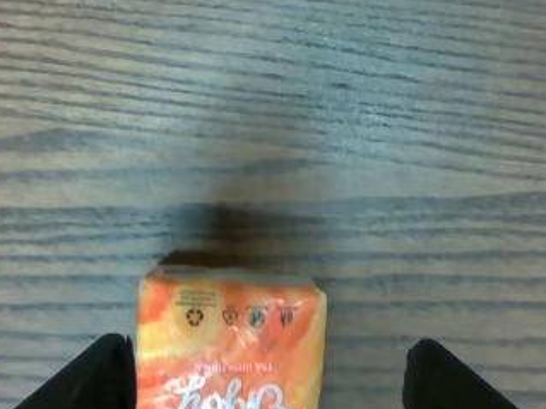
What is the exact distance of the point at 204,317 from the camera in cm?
15.4

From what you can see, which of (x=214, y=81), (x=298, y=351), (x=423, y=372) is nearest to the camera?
(x=423, y=372)

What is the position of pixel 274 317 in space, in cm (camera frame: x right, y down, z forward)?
(0.0, 3.1, 15.5)

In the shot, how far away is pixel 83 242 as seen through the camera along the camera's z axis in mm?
181

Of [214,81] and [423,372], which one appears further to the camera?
[214,81]

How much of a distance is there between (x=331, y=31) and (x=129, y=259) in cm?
9.8

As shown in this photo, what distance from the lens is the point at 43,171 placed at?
0.586 ft

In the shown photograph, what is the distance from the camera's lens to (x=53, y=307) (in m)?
0.182

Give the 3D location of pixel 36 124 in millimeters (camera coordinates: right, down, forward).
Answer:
(-76, -26, 177)

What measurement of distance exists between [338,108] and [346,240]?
43mm

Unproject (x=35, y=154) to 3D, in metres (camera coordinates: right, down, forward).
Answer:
(-0.077, -0.016, 0.178)

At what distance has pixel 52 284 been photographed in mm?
182

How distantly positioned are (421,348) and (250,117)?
0.347 ft

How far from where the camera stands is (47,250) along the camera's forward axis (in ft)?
0.593

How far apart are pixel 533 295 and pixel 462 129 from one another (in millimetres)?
59

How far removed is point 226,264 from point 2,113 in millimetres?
87

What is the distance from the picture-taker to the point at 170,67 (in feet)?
0.577

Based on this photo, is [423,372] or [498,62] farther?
[498,62]

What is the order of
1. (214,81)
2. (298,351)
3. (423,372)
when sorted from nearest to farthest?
(423,372), (298,351), (214,81)

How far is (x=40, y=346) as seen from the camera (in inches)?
7.22

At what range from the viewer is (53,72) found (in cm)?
17.6

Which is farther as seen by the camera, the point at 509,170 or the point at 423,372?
the point at 509,170

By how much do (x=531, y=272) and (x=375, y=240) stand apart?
5.2cm
